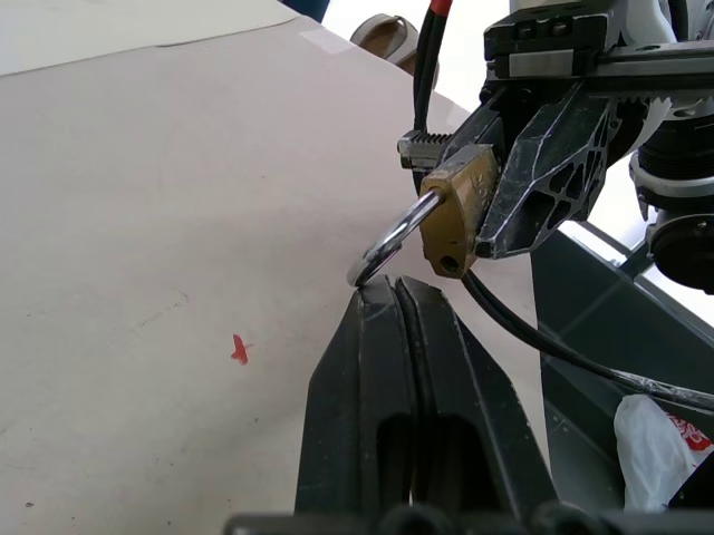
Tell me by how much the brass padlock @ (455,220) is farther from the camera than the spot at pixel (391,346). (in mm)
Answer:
22 millimeters
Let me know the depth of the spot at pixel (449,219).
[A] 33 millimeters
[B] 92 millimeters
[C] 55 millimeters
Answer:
[B] 92 millimeters
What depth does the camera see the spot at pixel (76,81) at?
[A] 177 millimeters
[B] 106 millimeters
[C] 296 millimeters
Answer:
[C] 296 millimeters
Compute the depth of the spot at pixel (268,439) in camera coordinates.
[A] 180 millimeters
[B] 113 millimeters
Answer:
[A] 180 millimeters
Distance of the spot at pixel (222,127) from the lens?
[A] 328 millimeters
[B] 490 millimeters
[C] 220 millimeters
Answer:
[A] 328 millimeters
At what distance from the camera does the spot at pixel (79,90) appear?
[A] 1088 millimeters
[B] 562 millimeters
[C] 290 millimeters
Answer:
[C] 290 millimeters
